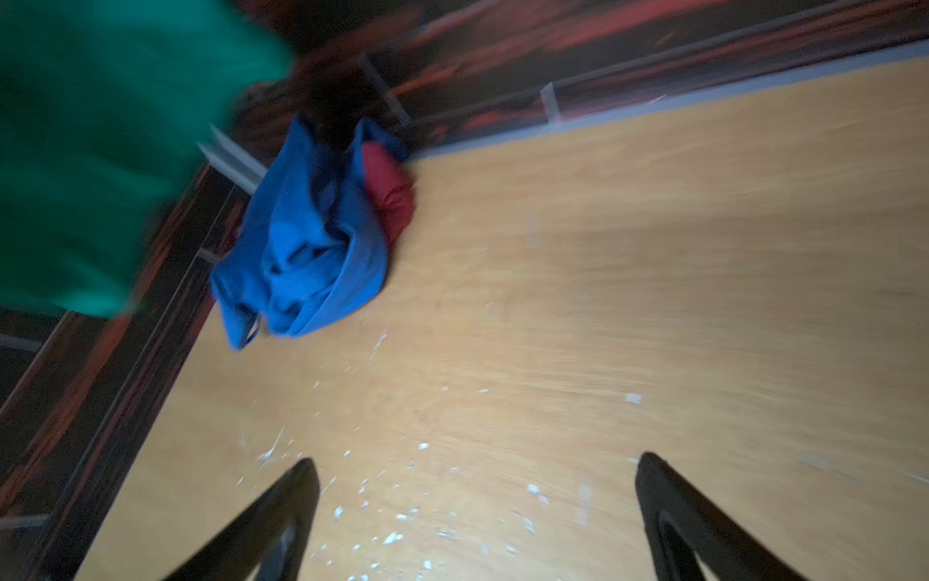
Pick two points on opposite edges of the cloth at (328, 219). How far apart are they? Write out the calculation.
Physical size: about 32.4 cm
Edges: (269, 329), (378, 127)
Apparent size = sqrt((378 - 269)^2 + (329 - 127)^2) = 230 px
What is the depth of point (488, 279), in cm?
38.5
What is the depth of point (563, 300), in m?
0.336
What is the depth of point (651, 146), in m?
0.366
